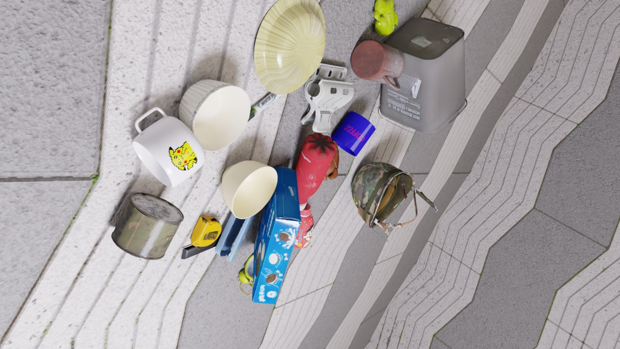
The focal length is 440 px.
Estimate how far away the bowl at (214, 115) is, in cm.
71.3
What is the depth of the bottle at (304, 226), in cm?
119.6
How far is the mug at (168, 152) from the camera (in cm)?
66.3
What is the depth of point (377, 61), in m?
0.967
